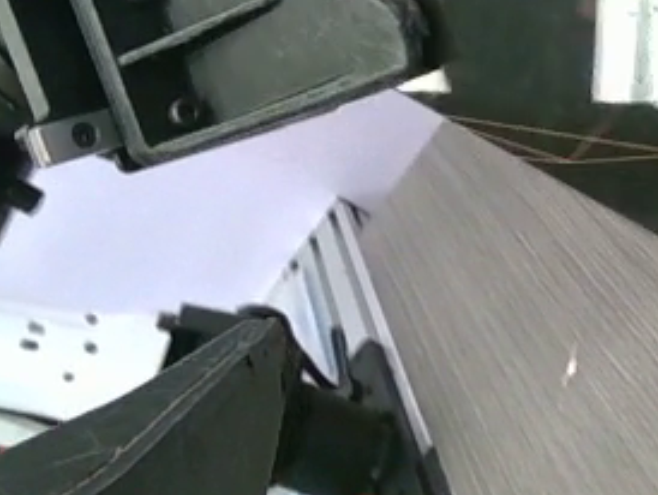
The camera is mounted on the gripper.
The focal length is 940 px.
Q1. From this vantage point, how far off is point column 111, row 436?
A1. I'd estimate 4.1 inches.

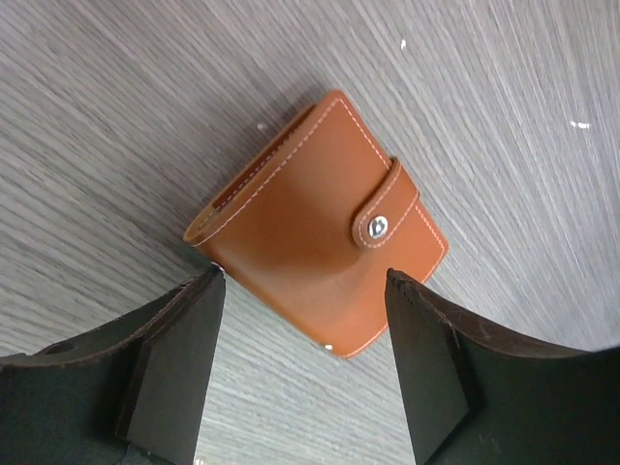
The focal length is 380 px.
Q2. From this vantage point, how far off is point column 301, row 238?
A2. I'd estimate 5.7 inches.

